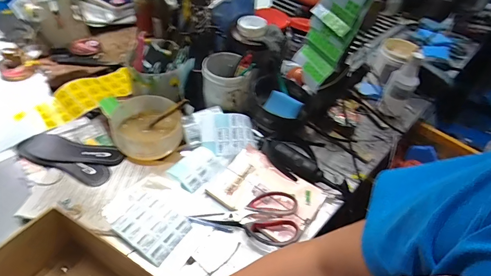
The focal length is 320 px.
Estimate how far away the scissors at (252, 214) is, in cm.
61.8
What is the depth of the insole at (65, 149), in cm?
69.1
